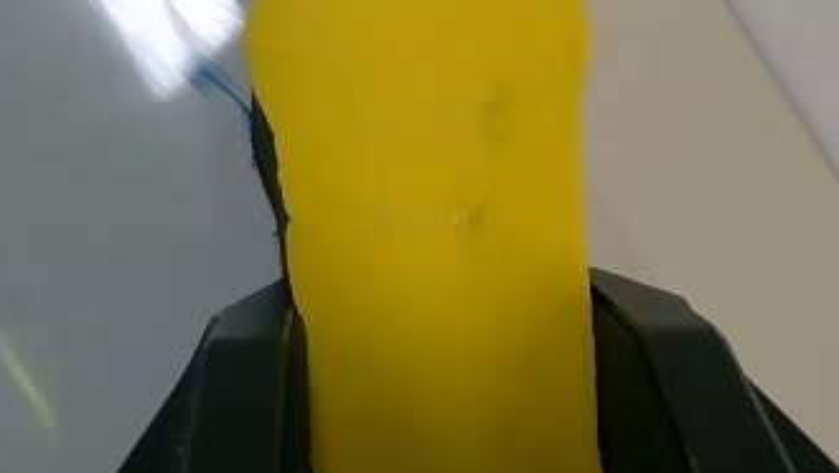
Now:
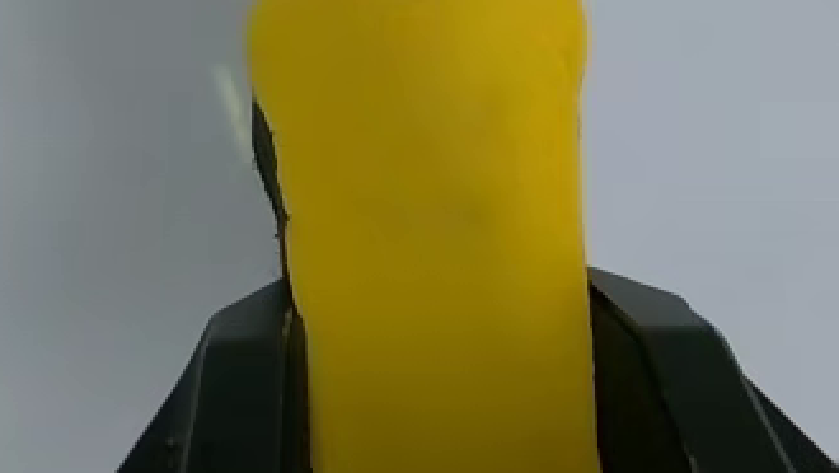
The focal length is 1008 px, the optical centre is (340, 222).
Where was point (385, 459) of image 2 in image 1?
moved
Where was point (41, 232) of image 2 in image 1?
out of view
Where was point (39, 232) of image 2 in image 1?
out of view
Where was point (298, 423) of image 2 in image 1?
on the gripper
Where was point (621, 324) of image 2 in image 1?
on the gripper
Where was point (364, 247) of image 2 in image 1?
moved
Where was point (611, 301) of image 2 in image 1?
on the gripper
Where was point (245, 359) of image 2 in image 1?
on the gripper
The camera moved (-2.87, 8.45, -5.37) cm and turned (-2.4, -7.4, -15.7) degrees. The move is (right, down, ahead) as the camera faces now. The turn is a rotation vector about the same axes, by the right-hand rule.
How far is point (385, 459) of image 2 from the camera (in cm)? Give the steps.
Same point in image 1: it moved, so can't triangulate
Depth by eye ~ 7.7 cm
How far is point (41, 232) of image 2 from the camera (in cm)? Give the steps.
Same point in image 1: out of view, so can't triangulate
Depth by eye ~ 18.1 cm
